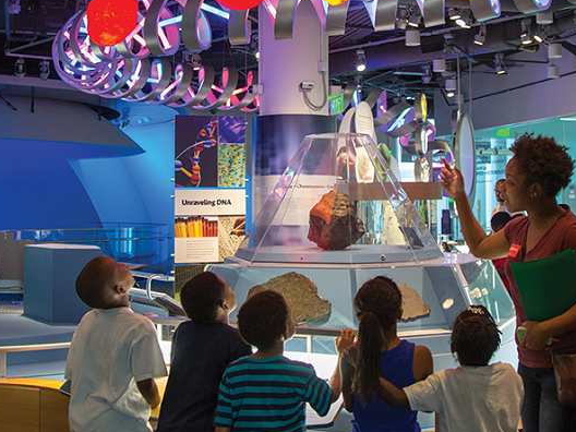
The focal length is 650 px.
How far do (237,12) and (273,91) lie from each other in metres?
2.64

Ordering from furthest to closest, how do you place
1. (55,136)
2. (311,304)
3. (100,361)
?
1. (55,136)
2. (311,304)
3. (100,361)

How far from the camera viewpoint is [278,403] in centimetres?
206

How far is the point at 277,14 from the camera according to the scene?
4.27 meters

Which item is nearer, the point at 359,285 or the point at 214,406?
the point at 214,406

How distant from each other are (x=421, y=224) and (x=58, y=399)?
2.05 m

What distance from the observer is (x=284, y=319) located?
211 cm

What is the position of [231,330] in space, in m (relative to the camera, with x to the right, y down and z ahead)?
(-0.20, 0.41, 2.33)

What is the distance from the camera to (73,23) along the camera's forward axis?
801 centimetres

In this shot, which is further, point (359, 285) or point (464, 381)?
point (359, 285)

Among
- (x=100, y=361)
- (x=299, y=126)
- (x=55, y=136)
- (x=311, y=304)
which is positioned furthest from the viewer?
(x=55, y=136)

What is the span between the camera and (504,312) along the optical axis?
331cm

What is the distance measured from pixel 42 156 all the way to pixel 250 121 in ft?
21.1

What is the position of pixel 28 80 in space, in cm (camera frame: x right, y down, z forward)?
(-578, -303, 1467)

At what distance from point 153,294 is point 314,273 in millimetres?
1451

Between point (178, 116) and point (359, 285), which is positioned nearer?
point (359, 285)

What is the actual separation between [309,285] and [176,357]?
0.79 meters

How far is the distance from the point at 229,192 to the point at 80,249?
122 inches

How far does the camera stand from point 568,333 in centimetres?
195

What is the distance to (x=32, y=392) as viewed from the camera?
10.7 ft

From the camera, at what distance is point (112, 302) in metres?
2.50

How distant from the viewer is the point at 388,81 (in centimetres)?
1654

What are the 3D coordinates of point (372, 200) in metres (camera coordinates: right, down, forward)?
(0.45, -0.08, 3.40)
